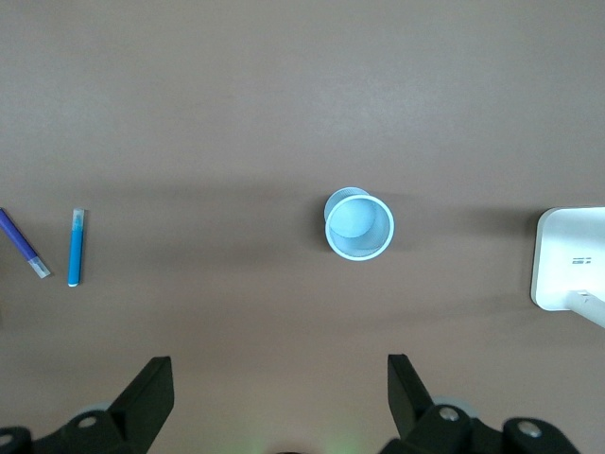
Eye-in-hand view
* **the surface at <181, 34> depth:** 20.5 inches
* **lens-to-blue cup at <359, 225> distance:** 22.7 inches
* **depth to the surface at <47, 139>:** 22.0 inches
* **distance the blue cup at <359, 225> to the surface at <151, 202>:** 13.0 inches
